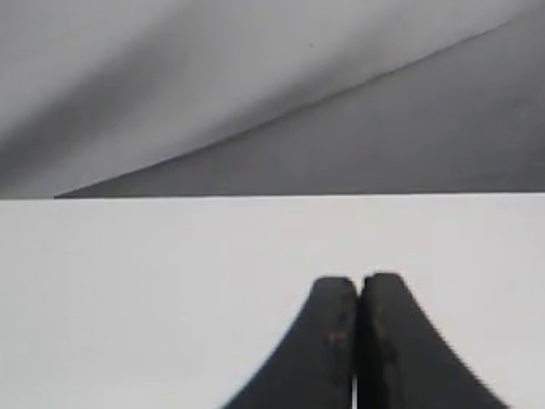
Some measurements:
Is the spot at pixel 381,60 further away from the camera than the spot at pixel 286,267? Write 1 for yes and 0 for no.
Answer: 1
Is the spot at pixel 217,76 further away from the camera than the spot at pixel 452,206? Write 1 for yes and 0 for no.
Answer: 1
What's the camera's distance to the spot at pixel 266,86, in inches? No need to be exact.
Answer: It's 35 inches away.
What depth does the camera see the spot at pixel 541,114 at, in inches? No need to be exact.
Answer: 40 inches.
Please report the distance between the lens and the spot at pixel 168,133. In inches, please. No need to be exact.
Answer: 35 inches from the camera.
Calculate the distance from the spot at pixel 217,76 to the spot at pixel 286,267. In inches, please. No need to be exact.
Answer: approx 13 inches
